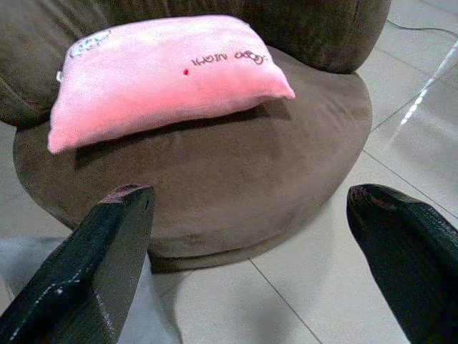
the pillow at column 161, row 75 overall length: 35.3 cm
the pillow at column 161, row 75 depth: 45.1 cm
